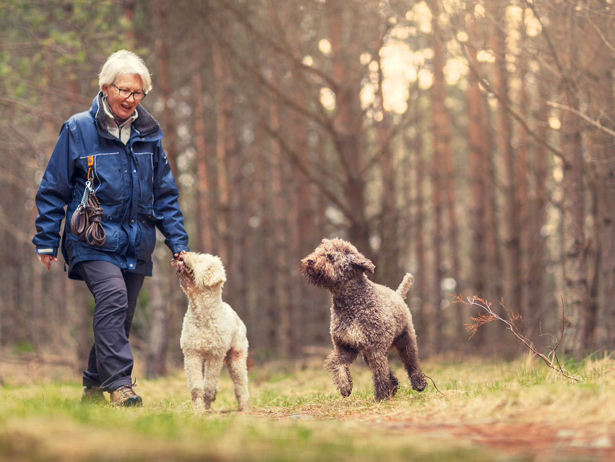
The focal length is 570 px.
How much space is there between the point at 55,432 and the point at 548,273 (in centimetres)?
2722

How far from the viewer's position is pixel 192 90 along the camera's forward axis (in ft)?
56.6

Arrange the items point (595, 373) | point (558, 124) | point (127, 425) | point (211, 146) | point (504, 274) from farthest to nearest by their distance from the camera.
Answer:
point (211, 146) → point (504, 274) → point (558, 124) → point (595, 373) → point (127, 425)

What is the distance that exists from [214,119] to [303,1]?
803 centimetres

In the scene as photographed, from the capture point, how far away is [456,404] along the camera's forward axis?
12.1ft

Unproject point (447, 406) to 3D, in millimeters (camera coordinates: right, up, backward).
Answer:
(899, -1127, -3672)

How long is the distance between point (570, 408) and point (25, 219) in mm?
21856

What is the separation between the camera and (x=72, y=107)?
35.6ft

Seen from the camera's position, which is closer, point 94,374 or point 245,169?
point 94,374

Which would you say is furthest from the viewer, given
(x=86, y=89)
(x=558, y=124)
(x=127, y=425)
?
(x=86, y=89)

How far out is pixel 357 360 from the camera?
421 inches

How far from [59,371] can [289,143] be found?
9794mm

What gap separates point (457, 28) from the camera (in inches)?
295

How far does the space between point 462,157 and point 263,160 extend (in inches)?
555

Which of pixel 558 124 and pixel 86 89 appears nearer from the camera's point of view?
pixel 558 124

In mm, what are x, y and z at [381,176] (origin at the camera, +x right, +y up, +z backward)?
(2145, 1588, -16580)

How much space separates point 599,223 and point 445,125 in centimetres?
1146

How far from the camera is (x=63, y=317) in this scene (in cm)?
1604

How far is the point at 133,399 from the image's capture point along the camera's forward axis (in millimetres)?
4247

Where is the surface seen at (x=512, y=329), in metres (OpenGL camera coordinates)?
(1.68, -0.80, -4.67)

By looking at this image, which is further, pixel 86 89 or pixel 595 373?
pixel 86 89

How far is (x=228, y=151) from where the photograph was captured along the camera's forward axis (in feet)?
46.7

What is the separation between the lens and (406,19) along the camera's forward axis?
7.64 m
